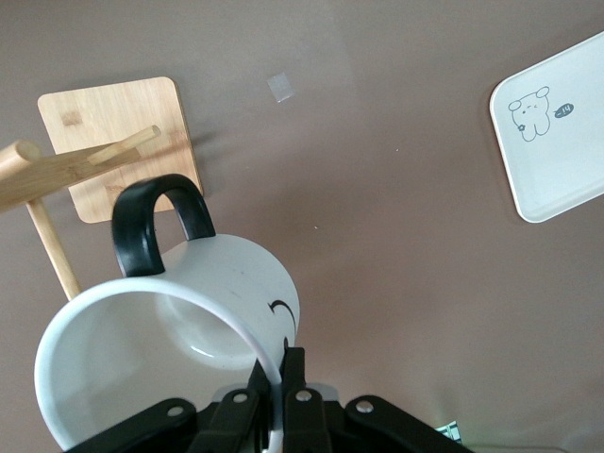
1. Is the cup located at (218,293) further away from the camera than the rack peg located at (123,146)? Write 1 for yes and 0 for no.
0
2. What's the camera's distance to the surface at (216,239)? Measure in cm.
It's roughly 17.1 centimeters from the lens.
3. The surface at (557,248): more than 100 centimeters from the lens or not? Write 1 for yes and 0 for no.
0
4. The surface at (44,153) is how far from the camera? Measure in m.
The camera is 0.449 meters from the surface at (44,153).
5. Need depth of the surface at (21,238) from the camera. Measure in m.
0.478 meters, roughly.
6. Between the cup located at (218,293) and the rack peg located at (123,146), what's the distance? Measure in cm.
Looks like 24.8 centimeters.
